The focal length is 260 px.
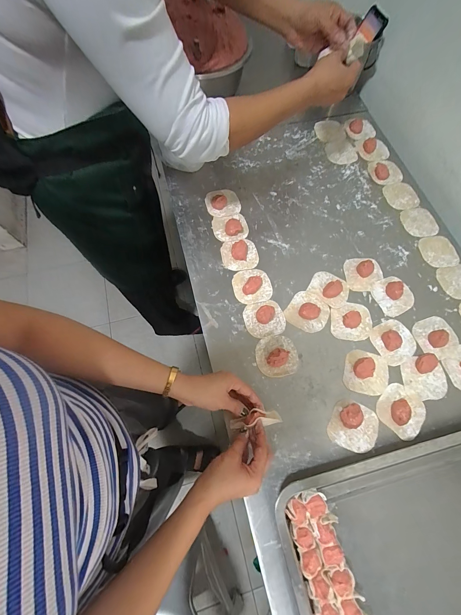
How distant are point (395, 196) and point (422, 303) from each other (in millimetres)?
276

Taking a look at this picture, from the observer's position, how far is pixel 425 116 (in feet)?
2.425

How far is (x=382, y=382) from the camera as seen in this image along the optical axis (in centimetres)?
48.1

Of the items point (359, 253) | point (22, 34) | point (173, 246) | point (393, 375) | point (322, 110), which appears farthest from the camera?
point (173, 246)

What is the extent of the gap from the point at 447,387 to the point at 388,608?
13.85 inches

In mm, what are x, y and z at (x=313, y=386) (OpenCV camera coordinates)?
(152, 144, 479)

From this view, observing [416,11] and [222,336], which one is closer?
[222,336]

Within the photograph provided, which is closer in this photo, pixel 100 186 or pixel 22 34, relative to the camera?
pixel 22 34

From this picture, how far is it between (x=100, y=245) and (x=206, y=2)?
0.577 metres

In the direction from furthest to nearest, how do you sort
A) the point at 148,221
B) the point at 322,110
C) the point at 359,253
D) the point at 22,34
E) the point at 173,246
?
the point at 173,246 → the point at 322,110 → the point at 148,221 → the point at 359,253 → the point at 22,34

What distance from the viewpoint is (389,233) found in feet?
1.967

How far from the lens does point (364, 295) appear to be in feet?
1.785

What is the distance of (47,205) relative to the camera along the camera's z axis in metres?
0.543

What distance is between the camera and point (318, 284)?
1.802 feet

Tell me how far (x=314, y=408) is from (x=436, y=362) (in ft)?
0.802

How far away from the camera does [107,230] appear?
2.038ft

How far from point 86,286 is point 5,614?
1.643m

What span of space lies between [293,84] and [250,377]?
0.497 meters

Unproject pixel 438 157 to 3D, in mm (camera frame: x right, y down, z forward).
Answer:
(620, -445, 781)

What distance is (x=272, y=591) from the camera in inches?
14.90

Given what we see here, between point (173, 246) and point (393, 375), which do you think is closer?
point (393, 375)

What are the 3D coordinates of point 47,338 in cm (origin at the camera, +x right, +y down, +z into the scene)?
(-20.5, 3.5, 29.3)

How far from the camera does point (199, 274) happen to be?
0.554 m
